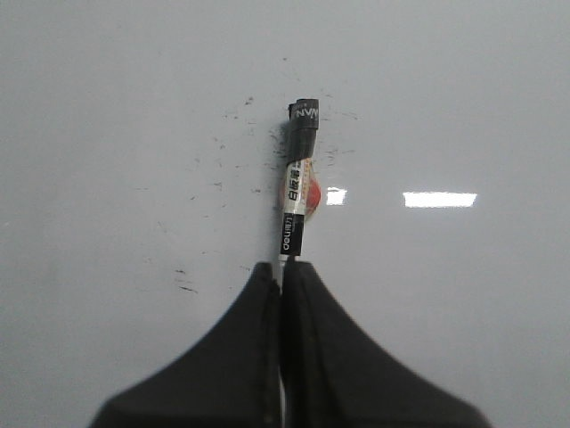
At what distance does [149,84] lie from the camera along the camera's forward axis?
330 mm

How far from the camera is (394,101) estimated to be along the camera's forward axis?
323 mm

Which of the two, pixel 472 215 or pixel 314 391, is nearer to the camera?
pixel 314 391

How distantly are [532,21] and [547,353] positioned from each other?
0.239 meters

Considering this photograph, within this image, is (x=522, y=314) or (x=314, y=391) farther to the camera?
(x=522, y=314)

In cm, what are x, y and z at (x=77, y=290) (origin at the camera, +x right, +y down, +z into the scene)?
(-15.0, 6.9, 31.7)

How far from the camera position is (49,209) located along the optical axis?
324 mm

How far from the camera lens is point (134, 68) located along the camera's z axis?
1.089 ft

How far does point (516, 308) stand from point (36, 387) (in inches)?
13.50

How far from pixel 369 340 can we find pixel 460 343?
262mm

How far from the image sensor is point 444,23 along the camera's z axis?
1.069 ft

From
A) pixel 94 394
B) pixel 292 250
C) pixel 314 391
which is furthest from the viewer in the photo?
pixel 94 394

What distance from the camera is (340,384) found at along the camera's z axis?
64 mm

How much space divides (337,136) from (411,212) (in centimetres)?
7.7

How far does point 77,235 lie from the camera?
0.321m

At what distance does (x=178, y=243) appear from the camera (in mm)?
318

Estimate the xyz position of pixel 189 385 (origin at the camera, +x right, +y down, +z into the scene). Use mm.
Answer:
(-14, 27, 62)

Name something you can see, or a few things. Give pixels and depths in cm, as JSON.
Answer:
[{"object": "whiteboard", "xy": [463, 89], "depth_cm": 32.3}]
